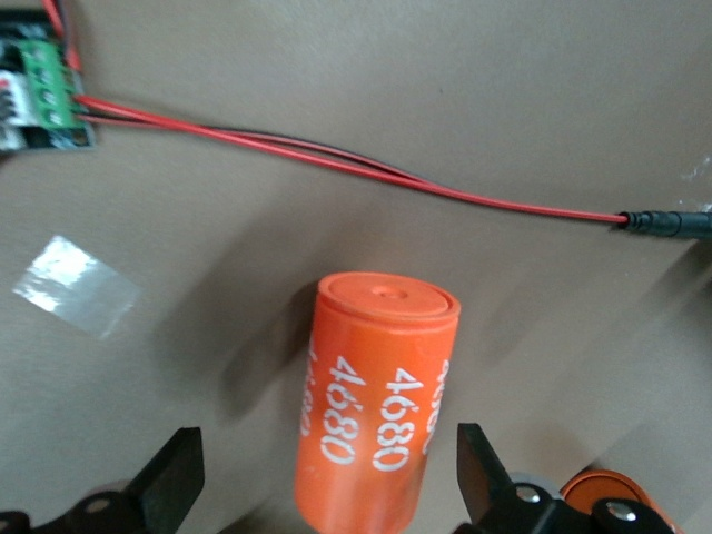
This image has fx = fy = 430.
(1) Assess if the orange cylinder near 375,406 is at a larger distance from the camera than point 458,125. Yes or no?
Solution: no
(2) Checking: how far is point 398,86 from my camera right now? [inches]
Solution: 5.6
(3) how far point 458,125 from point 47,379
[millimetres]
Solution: 165
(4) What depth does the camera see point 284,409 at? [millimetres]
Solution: 166
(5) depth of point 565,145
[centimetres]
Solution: 16.1
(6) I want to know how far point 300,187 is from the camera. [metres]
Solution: 0.144
